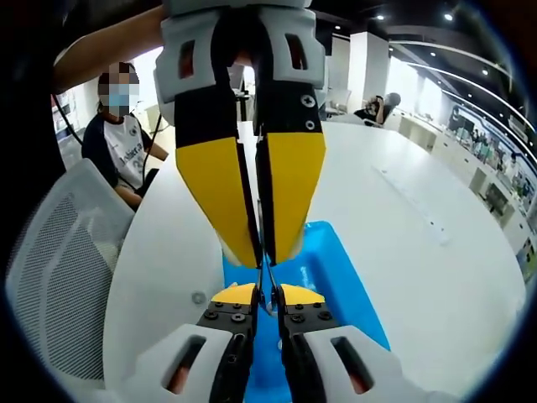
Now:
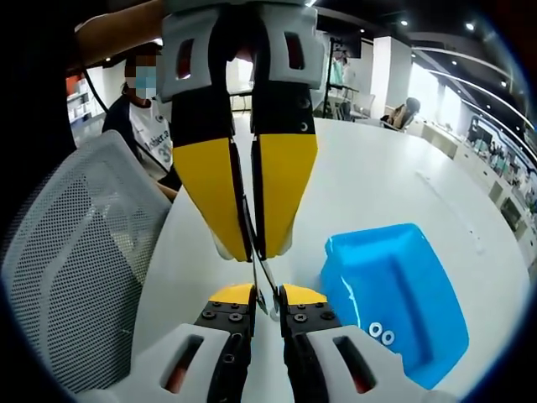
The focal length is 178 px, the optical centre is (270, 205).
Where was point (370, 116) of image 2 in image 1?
[347, 111]
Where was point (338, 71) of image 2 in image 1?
hidden
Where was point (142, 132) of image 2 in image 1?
[116, 147]
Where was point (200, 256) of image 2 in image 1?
[150, 255]
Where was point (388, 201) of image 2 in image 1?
[326, 199]
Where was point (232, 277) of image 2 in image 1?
[169, 270]
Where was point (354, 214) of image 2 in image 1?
hidden
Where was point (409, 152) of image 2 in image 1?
[370, 146]
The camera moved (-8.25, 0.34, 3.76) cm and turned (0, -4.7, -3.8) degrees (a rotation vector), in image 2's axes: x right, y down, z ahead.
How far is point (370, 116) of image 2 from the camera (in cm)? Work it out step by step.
In image 1: (347, 111)
Lens distortion: too large to triangulate
Depth: about 278.1 cm
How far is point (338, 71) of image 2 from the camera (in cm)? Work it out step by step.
In image 1: hidden, so can't triangulate
Depth: about 140.3 cm
